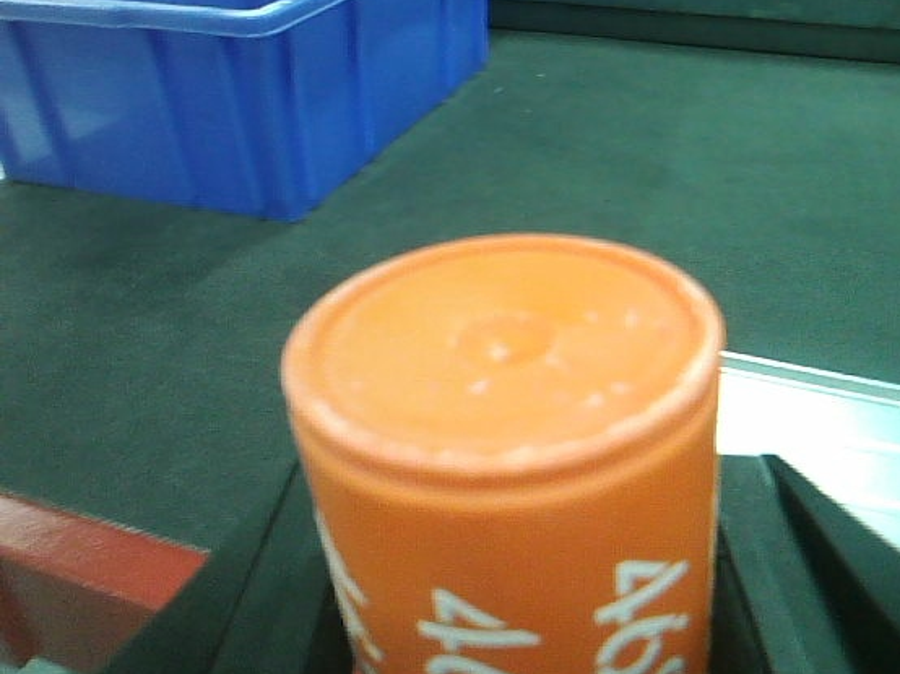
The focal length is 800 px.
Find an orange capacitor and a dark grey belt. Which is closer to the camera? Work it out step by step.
Orange capacitor: pixel (504, 462), depth: about 6.7 cm
Dark grey belt: pixel (730, 171), depth: about 74.3 cm
Depths: 6.7 < 74.3
Closer to the camera: orange capacitor
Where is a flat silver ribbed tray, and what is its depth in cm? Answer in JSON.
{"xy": [860, 449], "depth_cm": 44.0}
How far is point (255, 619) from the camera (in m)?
0.080
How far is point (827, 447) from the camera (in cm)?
44.2
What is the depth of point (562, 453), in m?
0.068
